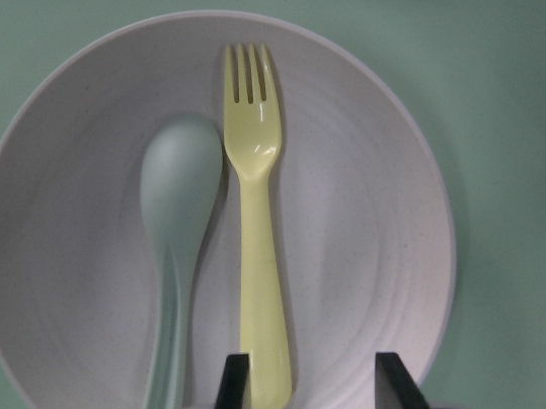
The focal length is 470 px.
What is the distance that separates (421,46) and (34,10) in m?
0.18

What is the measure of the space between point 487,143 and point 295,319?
0.11 metres

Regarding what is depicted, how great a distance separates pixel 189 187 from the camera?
0.651 ft

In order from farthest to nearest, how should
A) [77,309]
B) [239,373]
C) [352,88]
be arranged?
1. [77,309]
2. [352,88]
3. [239,373]

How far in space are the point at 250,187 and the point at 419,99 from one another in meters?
0.08

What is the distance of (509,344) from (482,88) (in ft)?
0.37

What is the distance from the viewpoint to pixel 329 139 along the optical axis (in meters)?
0.20

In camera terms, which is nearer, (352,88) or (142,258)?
(352,88)

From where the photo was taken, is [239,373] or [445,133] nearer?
[239,373]

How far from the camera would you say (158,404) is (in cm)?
20.3

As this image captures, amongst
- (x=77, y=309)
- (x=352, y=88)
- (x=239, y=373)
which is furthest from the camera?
(x=77, y=309)

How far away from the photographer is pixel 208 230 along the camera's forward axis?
208mm

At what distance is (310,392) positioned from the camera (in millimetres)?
203

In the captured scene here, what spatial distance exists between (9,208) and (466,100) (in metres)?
0.20

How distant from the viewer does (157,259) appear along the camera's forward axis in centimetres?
20.2

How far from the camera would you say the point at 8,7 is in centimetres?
21.9

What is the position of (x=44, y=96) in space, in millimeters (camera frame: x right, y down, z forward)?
(-92, -43, 189)

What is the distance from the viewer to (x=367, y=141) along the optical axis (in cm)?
19.7

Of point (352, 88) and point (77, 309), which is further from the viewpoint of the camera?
point (77, 309)

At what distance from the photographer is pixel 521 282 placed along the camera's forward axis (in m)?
0.20

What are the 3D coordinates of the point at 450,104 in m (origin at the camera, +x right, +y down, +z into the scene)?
(0.077, -0.044, 0.206)

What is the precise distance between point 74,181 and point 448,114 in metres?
0.17

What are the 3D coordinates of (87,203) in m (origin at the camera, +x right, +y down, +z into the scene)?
(-0.082, 0.000, 0.208)
